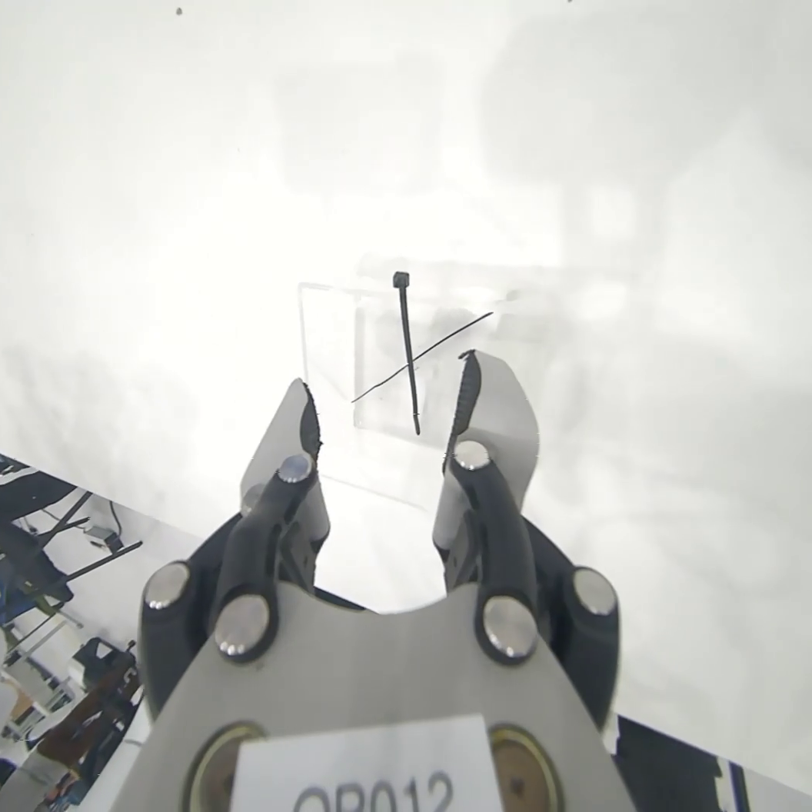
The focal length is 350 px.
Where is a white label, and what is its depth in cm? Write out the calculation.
Location: (435, 765)
Opposite edges: (237, 763), (492, 763)
Apparent span = 492 - 237 = 255 px
Actual span ≈ 3.2 cm
Distance from the camera = focal length × actual span / apparent span = 350 × 3.2 / 255 = 4.4 cm
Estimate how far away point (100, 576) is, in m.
2.859
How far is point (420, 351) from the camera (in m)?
0.169
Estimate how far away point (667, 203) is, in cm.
11.5
